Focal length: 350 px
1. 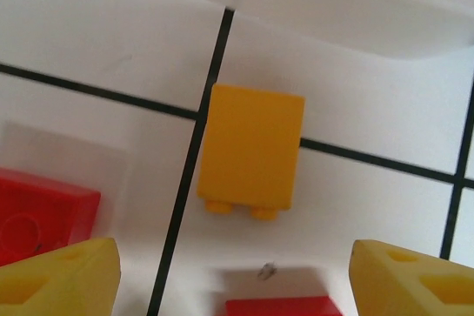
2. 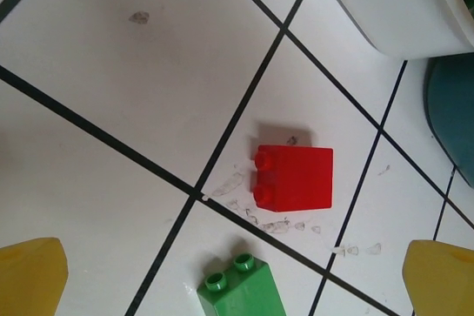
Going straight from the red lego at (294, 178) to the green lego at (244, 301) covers 60 mm.
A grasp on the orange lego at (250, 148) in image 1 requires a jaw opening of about 31 mm.
